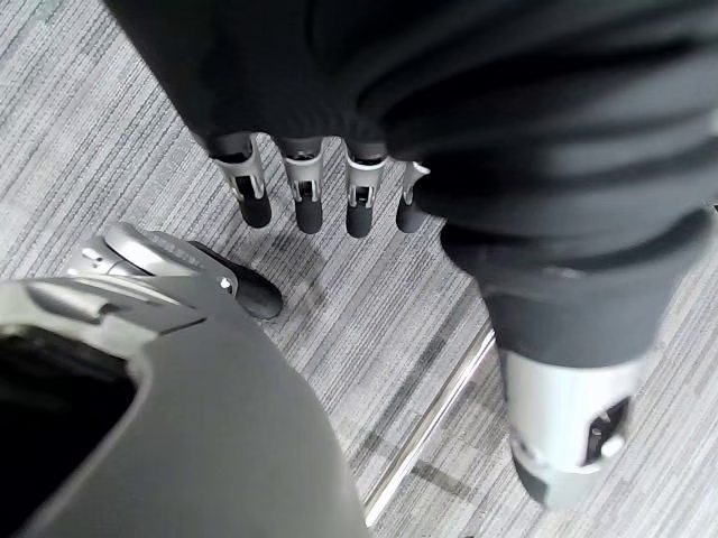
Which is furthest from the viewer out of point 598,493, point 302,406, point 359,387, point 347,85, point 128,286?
point 598,493

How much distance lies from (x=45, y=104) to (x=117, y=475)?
0.638 m

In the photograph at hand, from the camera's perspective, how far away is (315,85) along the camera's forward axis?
0.252ft

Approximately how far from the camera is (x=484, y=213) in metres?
0.063

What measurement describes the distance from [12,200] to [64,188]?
2.73 inches

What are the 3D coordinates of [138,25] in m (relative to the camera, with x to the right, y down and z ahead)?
(-0.050, -0.058, 0.076)

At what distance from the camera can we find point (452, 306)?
2.268ft

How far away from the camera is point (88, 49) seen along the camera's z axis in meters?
0.485

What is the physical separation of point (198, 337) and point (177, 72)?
10.1 centimetres

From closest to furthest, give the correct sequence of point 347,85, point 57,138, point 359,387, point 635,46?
point 635,46, point 347,85, point 57,138, point 359,387

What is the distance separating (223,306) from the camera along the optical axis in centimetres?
19.6

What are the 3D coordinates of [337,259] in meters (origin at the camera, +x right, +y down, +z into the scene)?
(-0.053, -0.053, 0.619)

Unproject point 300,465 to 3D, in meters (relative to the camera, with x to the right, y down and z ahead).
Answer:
(-0.025, 0.065, 0.129)

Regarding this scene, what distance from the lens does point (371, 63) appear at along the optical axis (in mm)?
63

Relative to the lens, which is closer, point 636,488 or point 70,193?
point 70,193

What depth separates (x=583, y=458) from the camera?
0.311 ft

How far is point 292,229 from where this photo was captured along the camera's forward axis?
591mm

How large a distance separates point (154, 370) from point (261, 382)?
0.042 meters

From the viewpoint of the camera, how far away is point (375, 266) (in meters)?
0.638

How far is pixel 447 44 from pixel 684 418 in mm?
1261

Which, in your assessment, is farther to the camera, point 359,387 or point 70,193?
point 359,387

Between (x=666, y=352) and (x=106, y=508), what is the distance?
112.3 centimetres

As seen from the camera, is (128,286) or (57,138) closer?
(128,286)
